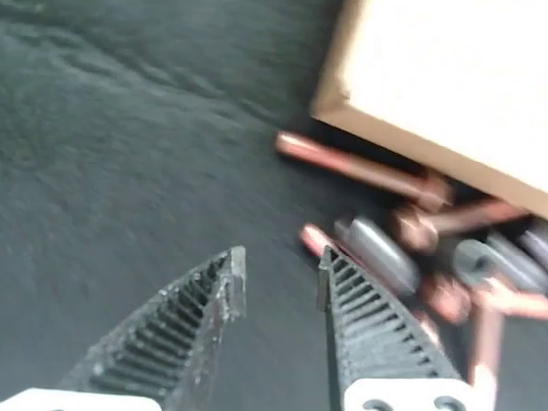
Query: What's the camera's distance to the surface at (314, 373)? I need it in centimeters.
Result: 18.7 cm.
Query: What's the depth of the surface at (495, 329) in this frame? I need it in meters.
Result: 0.201 m.
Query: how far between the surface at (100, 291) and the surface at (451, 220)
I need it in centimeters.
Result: 14.6 cm.
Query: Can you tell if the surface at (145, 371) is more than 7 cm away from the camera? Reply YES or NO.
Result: YES.
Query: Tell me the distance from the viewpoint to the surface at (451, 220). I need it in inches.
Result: 7.5 in.
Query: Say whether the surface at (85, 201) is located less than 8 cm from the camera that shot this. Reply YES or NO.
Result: NO.
